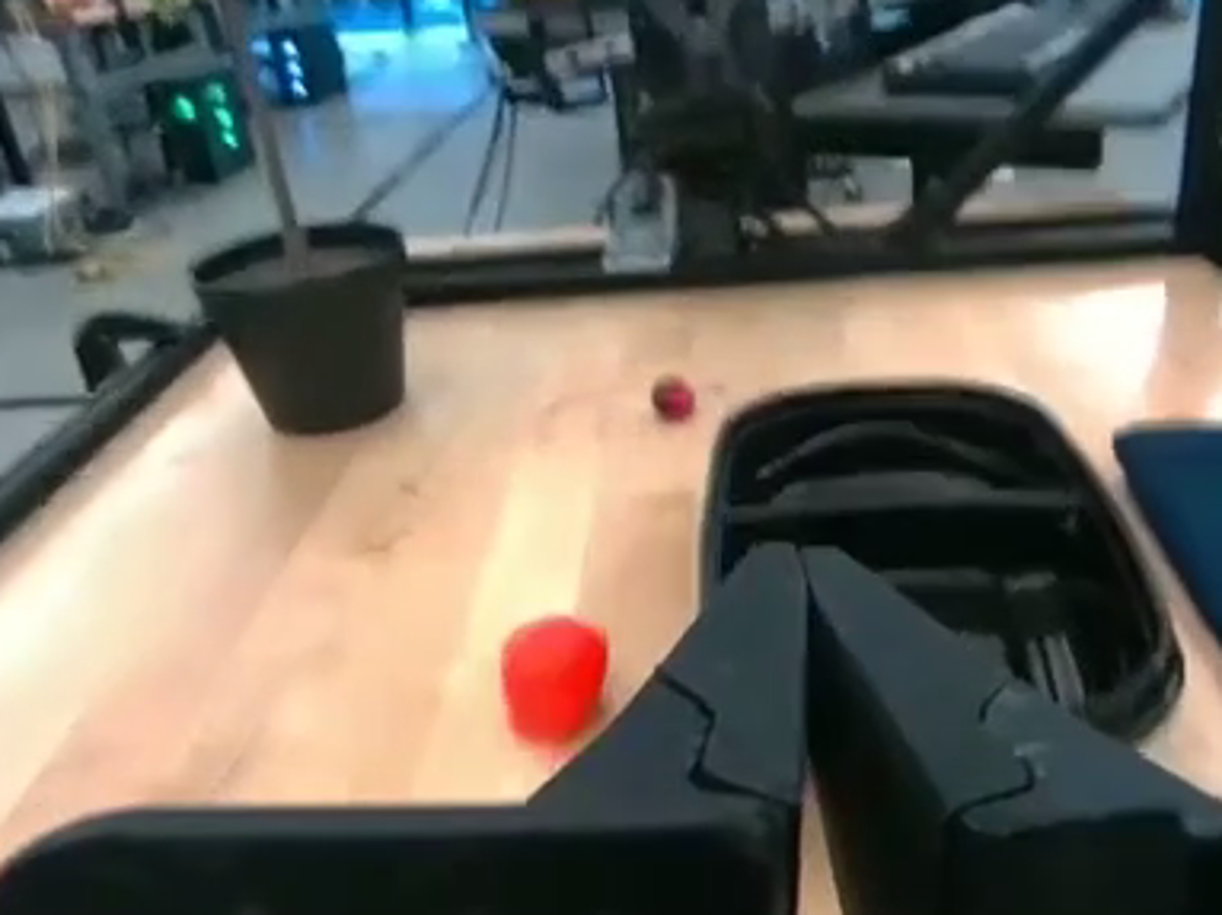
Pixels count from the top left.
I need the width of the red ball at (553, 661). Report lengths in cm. Side to side, the width of the red ball at (553, 661) is about 3.6 cm.
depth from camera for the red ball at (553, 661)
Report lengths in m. The red ball at (553, 661) lies at roughly 0.364 m from the camera.
